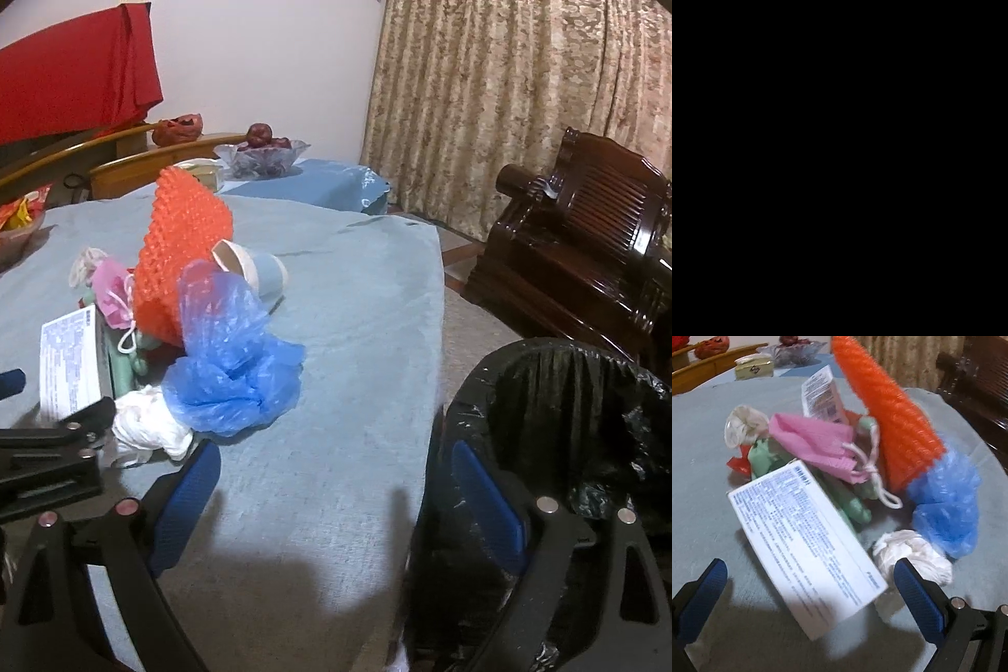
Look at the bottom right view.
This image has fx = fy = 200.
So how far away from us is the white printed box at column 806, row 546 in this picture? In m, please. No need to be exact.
The white printed box at column 806, row 546 sits about 0.11 m away.
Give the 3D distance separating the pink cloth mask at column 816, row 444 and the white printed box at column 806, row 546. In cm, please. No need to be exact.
My estimate is 7 cm.
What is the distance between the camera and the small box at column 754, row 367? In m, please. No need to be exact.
Around 0.46 m.
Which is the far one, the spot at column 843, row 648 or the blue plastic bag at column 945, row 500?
I'd go with the blue plastic bag at column 945, row 500.
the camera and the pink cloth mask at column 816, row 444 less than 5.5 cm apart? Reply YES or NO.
NO
